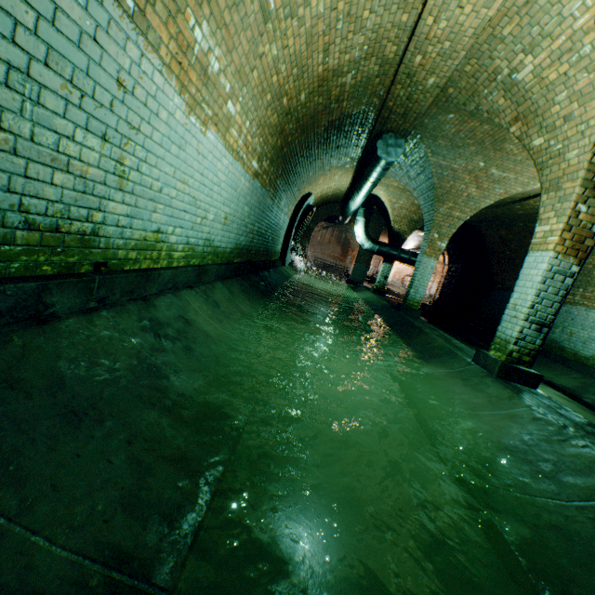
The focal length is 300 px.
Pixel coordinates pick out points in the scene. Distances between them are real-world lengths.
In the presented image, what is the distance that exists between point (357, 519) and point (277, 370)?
179 centimetres

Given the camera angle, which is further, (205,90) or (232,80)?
(232,80)

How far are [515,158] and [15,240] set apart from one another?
29.1ft

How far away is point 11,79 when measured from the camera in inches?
53.5

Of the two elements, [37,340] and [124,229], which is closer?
[37,340]

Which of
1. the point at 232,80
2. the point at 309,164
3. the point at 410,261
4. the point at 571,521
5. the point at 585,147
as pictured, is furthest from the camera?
the point at 410,261

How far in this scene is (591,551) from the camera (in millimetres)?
1767

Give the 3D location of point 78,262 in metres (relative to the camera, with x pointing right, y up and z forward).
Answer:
(-1.54, 0.24, 2.09)

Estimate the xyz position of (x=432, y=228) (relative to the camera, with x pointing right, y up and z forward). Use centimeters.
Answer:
(399, 204, 878)

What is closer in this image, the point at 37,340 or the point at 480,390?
the point at 37,340

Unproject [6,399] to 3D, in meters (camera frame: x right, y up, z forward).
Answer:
(-1.29, -0.45, 1.32)

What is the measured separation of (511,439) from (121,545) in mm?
3292

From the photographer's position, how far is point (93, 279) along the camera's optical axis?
2129 mm

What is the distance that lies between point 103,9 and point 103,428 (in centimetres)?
228

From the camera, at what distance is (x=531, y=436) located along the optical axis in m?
2.90

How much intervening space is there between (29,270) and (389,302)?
11.1m

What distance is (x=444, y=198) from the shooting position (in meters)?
8.32

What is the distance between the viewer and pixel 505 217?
10836 mm

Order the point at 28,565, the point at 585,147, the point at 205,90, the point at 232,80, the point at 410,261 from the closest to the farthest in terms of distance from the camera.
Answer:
the point at 28,565, the point at 205,90, the point at 232,80, the point at 585,147, the point at 410,261

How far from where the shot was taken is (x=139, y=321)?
2.45 meters

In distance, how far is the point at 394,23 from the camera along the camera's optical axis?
423cm

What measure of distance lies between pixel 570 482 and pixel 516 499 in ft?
2.03

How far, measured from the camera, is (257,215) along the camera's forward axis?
6.63 metres
